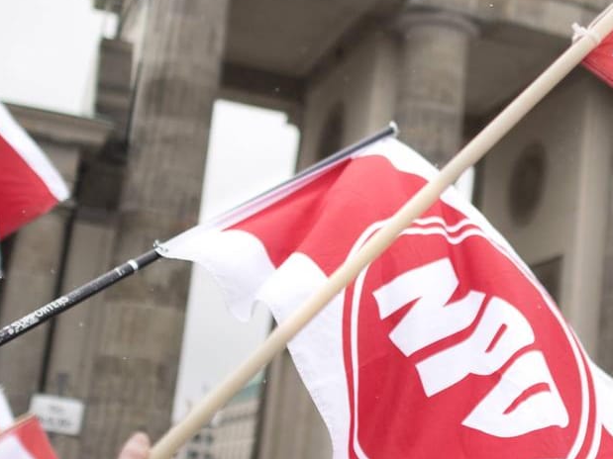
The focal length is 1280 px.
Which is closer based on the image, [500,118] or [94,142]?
[500,118]

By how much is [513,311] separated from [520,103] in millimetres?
1130

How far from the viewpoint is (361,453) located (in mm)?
3537

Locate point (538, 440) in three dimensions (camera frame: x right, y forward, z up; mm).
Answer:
(651, 3593, -591)

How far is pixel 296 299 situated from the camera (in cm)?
385

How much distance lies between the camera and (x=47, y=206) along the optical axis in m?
8.78

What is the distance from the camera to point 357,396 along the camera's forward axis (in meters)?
3.62

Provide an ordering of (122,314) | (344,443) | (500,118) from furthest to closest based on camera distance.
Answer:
1. (122,314)
2. (344,443)
3. (500,118)

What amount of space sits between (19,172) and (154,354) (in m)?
13.1

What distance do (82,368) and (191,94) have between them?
5.74 m

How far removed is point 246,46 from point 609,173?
28.5ft

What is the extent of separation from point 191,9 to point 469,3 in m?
5.33

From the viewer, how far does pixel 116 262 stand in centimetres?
2351

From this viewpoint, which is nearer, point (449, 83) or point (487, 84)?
point (449, 83)

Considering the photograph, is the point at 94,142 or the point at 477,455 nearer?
the point at 477,455

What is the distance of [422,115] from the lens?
23.3 metres

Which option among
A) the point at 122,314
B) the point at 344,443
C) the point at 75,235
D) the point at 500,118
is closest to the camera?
the point at 500,118

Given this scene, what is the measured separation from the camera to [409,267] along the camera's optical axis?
12.8ft

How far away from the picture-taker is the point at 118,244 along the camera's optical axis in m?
21.8

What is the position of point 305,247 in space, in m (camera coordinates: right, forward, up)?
(0.00, 4.01, -0.06)

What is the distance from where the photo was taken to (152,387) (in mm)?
21320

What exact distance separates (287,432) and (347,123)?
6.53 metres

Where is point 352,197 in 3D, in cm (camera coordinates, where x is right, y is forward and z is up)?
(15, 410, 10)
